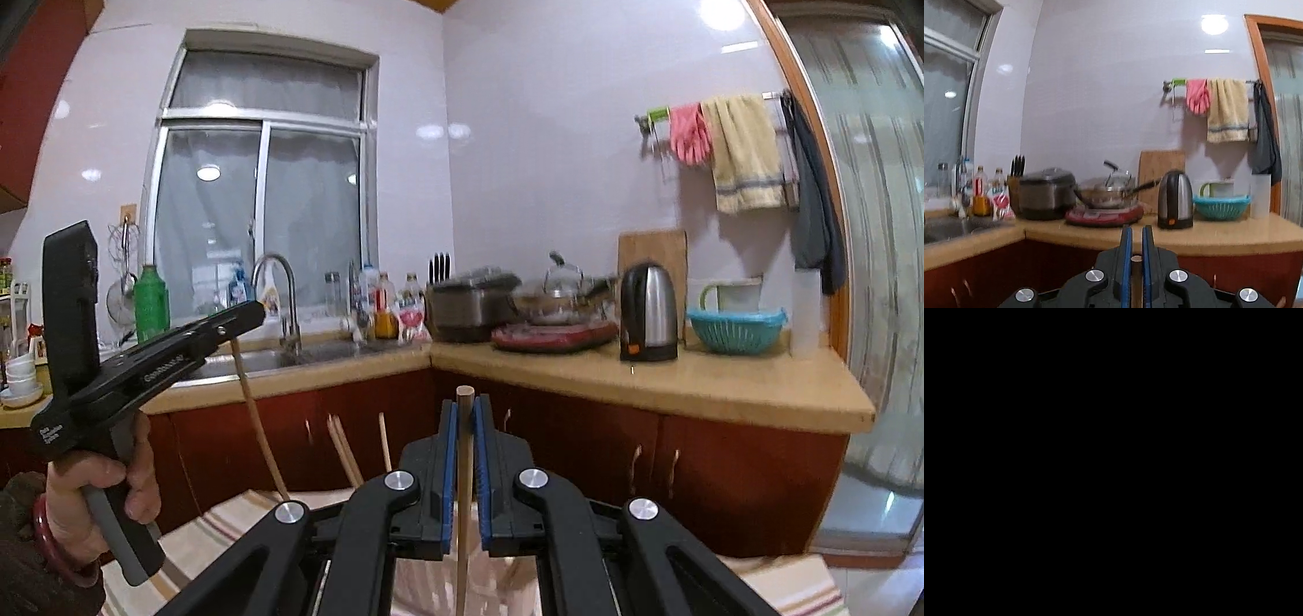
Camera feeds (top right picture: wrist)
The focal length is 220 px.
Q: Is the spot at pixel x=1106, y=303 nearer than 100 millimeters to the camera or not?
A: yes
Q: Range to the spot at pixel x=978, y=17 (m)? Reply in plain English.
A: The z-distance from the camera to the spot at pixel x=978, y=17 is 1.35 meters.
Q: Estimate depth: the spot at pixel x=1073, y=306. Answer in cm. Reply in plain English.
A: In this image, the depth of the spot at pixel x=1073, y=306 is roughly 6 centimeters.
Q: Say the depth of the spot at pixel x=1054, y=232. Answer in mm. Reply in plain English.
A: In this image, the depth of the spot at pixel x=1054, y=232 is roughly 835 millimeters.
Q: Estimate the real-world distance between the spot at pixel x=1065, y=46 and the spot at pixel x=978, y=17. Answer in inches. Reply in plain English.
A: As the crow flies, the spot at pixel x=1065, y=46 to the spot at pixel x=978, y=17 is 33 inches.
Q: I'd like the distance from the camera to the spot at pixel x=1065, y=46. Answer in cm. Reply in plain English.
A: The spot at pixel x=1065, y=46 is at a depth of 163 centimeters.
